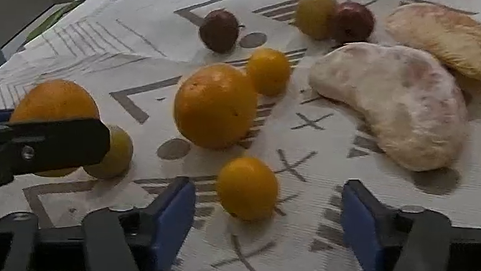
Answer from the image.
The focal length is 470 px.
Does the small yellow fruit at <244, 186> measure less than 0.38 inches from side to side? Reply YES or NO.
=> NO
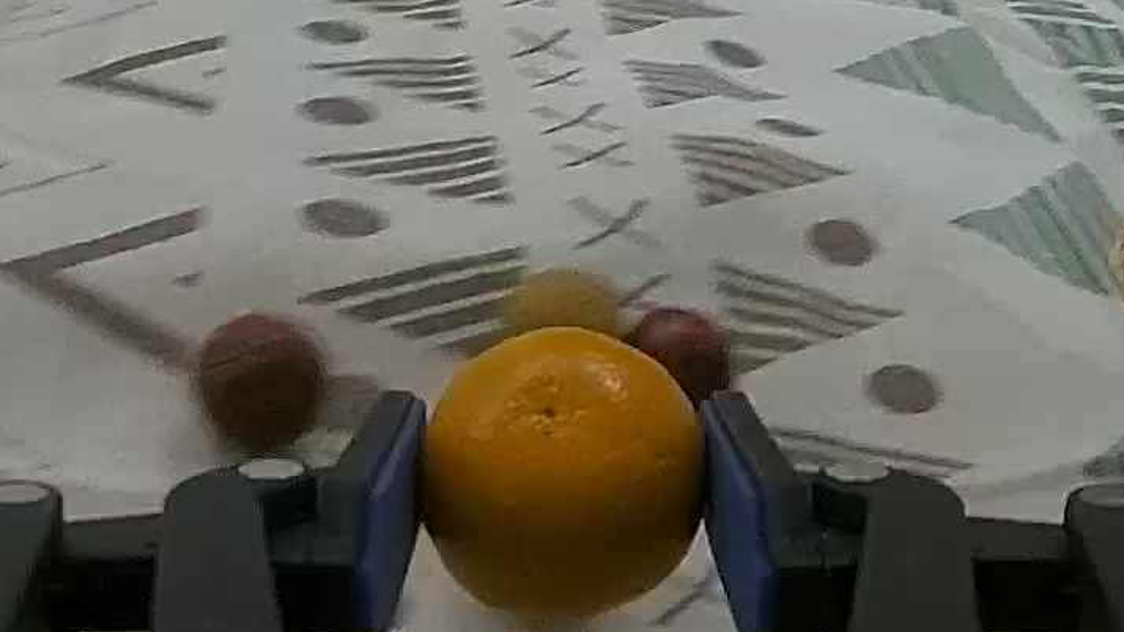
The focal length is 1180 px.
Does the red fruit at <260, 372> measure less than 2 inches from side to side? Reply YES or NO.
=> YES
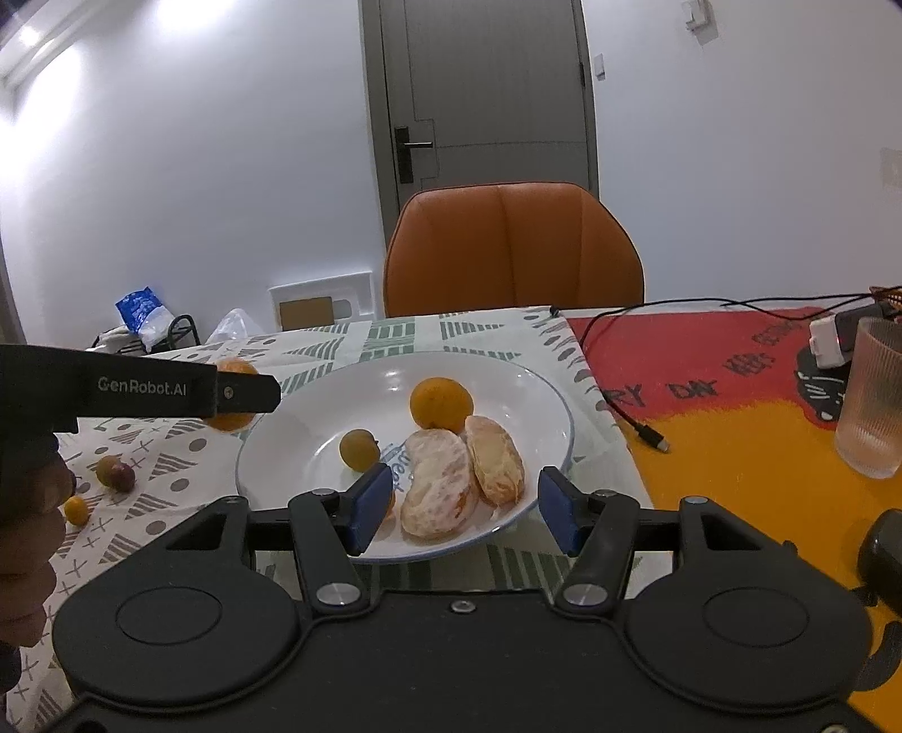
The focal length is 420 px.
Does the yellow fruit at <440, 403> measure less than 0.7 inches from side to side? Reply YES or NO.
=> NO
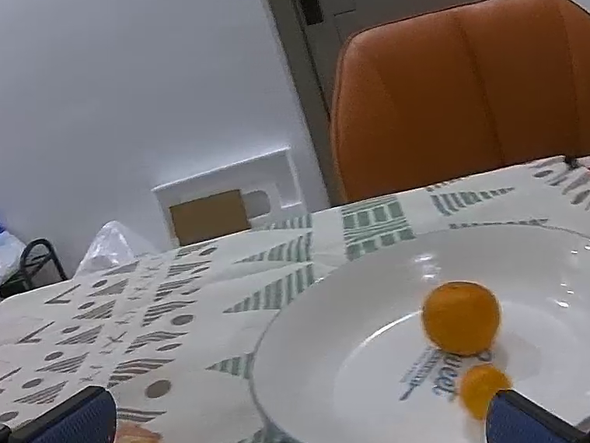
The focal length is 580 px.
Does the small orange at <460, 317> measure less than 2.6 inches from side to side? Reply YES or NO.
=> YES
